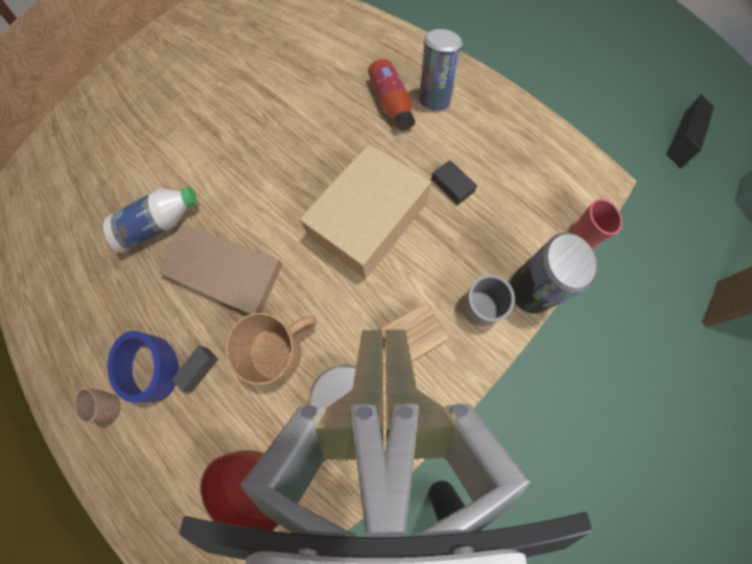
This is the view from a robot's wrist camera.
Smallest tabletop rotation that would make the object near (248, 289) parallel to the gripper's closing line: 21°
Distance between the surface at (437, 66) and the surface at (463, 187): 17.7 cm
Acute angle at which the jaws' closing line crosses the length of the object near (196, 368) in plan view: 50°
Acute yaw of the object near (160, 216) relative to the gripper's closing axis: 21°
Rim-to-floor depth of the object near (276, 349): 6.1 cm
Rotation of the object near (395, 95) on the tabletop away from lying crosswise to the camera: 74°
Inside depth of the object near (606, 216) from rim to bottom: 6.1 cm
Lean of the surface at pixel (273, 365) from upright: 90°
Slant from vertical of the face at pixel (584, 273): 90°
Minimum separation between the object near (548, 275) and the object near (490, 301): 1.5 cm
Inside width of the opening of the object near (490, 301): 4.8 cm
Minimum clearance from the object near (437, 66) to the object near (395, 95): 2.0 cm
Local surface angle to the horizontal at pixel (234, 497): 1°
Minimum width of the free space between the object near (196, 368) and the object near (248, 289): 6.4 cm
